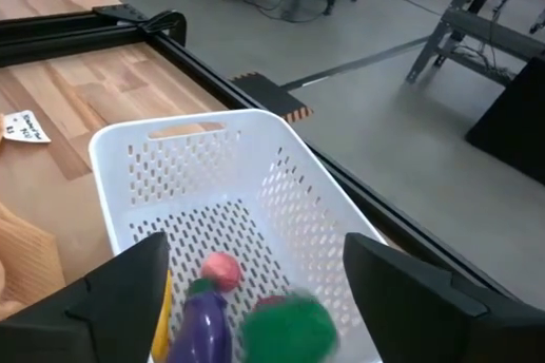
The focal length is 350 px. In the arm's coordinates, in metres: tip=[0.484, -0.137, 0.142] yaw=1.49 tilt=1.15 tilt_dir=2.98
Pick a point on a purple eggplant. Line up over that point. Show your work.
Purple eggplant: at (203, 329)
Going straight down, the gripper lands at: (221, 360)
Error right in the image ≈ -0.010 m
Error up in the image ≈ 0.014 m
Image right, in the arm's axes = (cos(yaw), sin(yaw)) = (cos(1.49), sin(1.49)) = (0.081, 0.997)
Image up, in the arm's axes = (-sin(yaw), cos(yaw)) = (-0.997, 0.081)
Move = error right × image right + error up × image up = -0.010 × (0.081, 0.997) + 0.014 × (-0.997, 0.081) = (-0.015, -0.009) m
Goal = tip + move = (0.484, -0.137) + (-0.015, -0.009) = (0.469, -0.146) m
Distance to move = √((-0.015)² + (-0.009)²) = 0.017 m
Already lined up (within 0.02 m)? 0.017 < 0.02, so yes
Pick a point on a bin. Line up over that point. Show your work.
Bin: at (203, 126)
Going straight down, the gripper lands at: (221, 360)
Error right in the image ≈ -0.023 m
Error up in the image ≈ 0.155 m
Image right, in the arm's axes = (cos(yaw), sin(yaw)) = (cos(1.49), sin(1.49)) = (0.081, 0.997)
Image up, in the arm's axes = (-sin(yaw), cos(yaw)) = (-0.997, 0.081)
Move = error right × image right + error up × image up = -0.023 × (0.081, 0.997) + 0.155 × (-0.997, 0.081) = (-0.156, -0.010) m
Goal = tip + move = (0.484, -0.137) + (-0.156, -0.010) = (0.328, -0.147) m
Distance to move = √((-0.156)² + (-0.010)²) = 0.156 m
Already lined up (within 0.02 m)? 0.156 ≥ 0.02, so no
